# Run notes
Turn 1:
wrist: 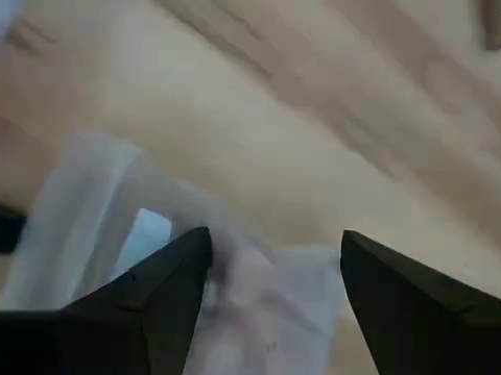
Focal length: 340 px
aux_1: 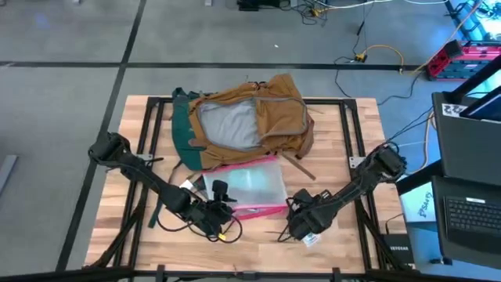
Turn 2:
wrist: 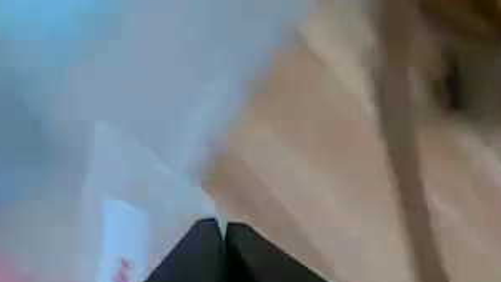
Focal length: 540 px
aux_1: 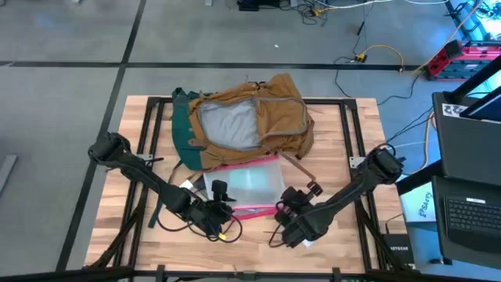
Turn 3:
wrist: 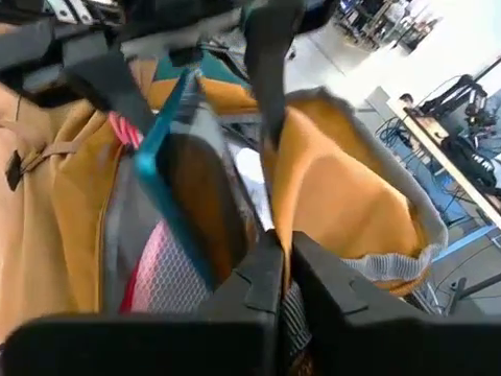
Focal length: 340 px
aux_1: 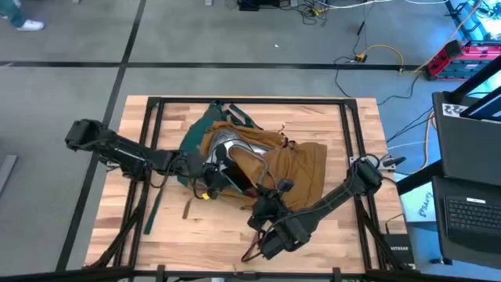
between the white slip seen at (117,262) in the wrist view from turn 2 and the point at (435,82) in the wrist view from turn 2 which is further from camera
the point at (435,82) in the wrist view from turn 2
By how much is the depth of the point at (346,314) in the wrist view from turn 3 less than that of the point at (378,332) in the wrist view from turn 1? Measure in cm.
2.5 centimeters
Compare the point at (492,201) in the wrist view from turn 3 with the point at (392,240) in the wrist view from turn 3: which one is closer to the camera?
the point at (392,240) in the wrist view from turn 3
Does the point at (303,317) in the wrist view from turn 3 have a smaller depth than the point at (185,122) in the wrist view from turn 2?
yes
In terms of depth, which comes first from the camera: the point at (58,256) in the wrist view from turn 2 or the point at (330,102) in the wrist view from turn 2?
the point at (58,256) in the wrist view from turn 2
